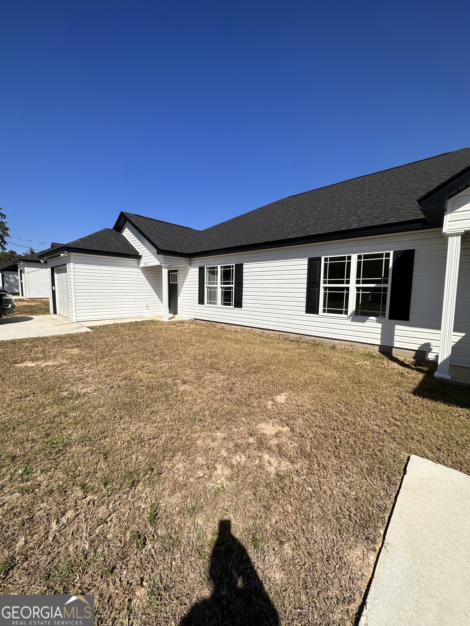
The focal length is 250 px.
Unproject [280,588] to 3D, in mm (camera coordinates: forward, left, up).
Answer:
(1512, -272, -1664)

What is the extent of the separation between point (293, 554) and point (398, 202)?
8.50 meters

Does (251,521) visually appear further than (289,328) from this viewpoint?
No

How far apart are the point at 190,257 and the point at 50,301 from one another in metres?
8.77

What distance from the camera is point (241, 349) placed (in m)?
7.09

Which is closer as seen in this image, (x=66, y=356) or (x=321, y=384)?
(x=321, y=384)

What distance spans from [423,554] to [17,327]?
501 inches

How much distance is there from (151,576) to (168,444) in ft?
4.26

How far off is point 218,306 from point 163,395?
7.35 meters

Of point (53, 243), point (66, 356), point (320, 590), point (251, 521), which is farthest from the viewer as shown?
point (53, 243)

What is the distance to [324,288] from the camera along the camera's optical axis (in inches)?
309

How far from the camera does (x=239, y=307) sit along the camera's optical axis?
33.8 feet

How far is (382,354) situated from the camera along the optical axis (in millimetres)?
6723

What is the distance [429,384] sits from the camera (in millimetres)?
4754

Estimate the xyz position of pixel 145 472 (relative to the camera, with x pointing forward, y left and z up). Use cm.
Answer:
(241, 86, -153)

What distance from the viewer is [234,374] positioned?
5.10 metres

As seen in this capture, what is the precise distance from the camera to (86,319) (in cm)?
1165

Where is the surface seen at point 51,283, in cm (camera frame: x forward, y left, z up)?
(1387, 1017, 165)

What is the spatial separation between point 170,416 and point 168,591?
2.05m

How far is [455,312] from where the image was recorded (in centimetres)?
589

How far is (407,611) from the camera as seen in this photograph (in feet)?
4.58

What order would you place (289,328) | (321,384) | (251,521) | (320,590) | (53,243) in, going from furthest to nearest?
(53,243)
(289,328)
(321,384)
(251,521)
(320,590)
